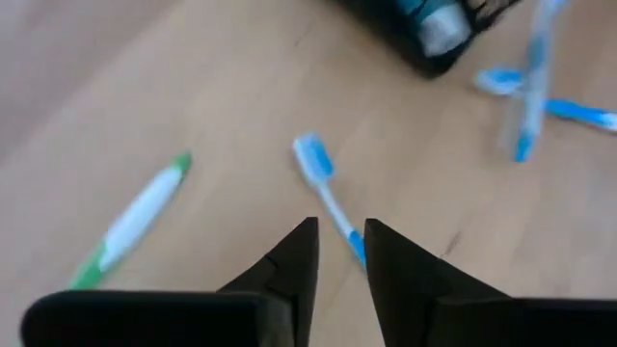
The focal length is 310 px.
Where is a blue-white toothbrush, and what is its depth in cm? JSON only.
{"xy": [328, 197], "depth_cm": 19.4}
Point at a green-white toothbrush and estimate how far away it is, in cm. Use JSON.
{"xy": [135, 221], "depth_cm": 16.9}
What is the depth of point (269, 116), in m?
0.197
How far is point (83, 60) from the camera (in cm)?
17.8
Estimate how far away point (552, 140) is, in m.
0.243
